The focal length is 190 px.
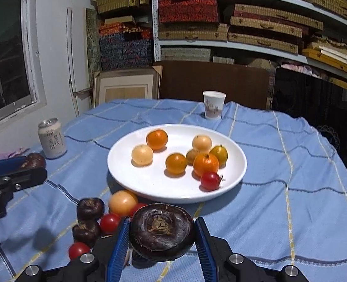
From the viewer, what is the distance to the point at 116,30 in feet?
5.00

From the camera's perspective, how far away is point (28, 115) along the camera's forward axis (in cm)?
112.1

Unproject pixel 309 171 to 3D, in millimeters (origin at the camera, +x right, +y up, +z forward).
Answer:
(313, -53, 353)

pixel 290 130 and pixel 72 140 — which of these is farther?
pixel 290 130

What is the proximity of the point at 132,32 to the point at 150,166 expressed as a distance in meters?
1.72

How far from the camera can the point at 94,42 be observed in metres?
1.56

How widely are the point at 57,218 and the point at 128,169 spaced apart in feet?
0.52

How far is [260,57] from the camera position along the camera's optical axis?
4.201 ft

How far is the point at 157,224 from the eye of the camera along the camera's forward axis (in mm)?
110

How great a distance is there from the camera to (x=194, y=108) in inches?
28.34

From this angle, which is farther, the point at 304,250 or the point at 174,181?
the point at 174,181

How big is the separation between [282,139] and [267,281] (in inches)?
20.89

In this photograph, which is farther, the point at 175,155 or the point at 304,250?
the point at 175,155

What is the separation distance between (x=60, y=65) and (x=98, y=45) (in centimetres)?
48.2

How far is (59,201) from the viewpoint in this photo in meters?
0.27

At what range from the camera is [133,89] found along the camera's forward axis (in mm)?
1525

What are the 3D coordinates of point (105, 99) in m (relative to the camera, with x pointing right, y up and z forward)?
(-0.601, 0.390, 1.620)
